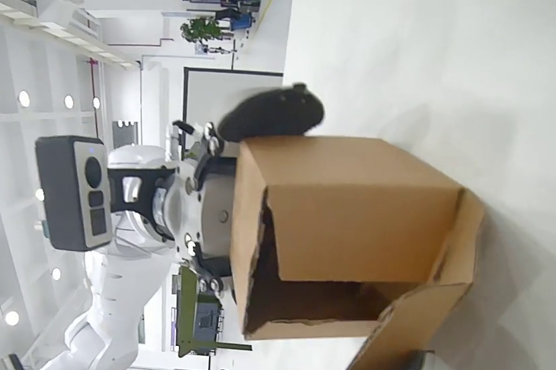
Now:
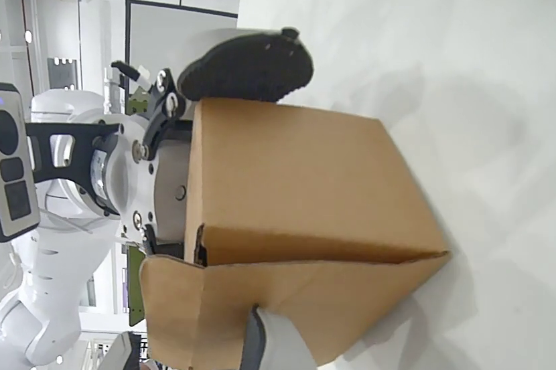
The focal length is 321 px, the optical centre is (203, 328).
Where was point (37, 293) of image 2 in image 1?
[103, 314]
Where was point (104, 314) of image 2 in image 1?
[152, 351]
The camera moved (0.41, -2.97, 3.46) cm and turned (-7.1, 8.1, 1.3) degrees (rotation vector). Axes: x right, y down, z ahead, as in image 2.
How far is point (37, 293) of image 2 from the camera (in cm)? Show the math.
In image 1: (103, 314)
Lens distortion: small
Corrected for the turn = (103, 314) rotated by (7.1, -8.1, -1.3) degrees = (48, 275)
Parallax in y = 275 − 293 = -18 px
Pixels from centre = 275 − 328 = -53 px
Depth = (focal length × move down − pixels from centre × move ahead) / parallax = (321 × (-2.97) − (-53) × 3.46) / (-18) = (-953.37 − (-183.38)) / (-18) = -769.99 / (-18) = 42.8 cm
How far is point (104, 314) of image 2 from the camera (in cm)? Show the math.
In image 1: (152, 351)
Lens distortion: small
Corrected for the turn = (152, 351) rotated by (7.1, -8.1, -1.3) degrees = (104, 313)
Parallax in y = 313 − 314 = -1 px, too small to triangulate
Depth ≈ 603.0 cm
